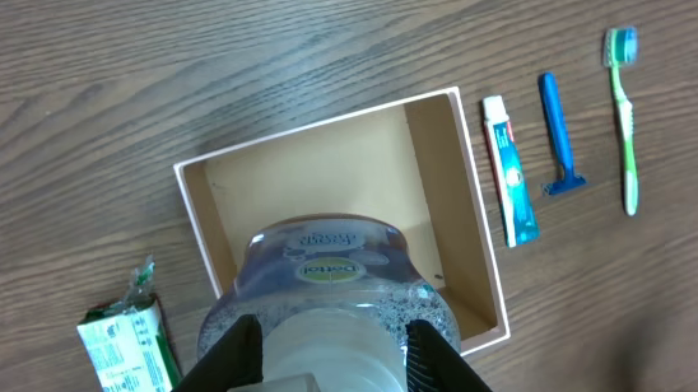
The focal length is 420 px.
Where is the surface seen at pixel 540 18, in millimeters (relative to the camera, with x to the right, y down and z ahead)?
(178, -165, 383)

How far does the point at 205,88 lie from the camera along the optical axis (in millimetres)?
332

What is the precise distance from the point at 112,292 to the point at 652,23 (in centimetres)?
56.0

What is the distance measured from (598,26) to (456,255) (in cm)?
26.4

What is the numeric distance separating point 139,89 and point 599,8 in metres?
0.42

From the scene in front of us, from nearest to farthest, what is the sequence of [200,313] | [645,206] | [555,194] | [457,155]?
[457,155]
[200,313]
[555,194]
[645,206]

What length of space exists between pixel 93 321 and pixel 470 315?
29.8 cm

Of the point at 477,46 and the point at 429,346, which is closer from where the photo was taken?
the point at 429,346

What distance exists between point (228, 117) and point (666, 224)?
0.46 m

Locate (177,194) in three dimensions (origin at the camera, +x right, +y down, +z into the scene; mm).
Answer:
(-142, -2, 339)

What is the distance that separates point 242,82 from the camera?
337 millimetres

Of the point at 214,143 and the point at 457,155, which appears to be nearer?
the point at 457,155

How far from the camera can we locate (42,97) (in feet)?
1.01

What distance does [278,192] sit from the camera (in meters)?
0.35

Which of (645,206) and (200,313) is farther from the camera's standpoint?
(645,206)

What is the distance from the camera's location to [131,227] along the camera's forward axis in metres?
0.34

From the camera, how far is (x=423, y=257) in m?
0.39

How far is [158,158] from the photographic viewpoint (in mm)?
332

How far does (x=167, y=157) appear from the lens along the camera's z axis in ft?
1.09

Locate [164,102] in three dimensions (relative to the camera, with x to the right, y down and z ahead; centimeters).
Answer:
(-14.8, -7.5, 32.7)

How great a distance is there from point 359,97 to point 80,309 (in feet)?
0.96

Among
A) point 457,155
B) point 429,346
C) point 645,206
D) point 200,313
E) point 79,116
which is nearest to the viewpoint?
point 429,346

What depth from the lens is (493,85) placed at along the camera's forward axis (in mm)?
382
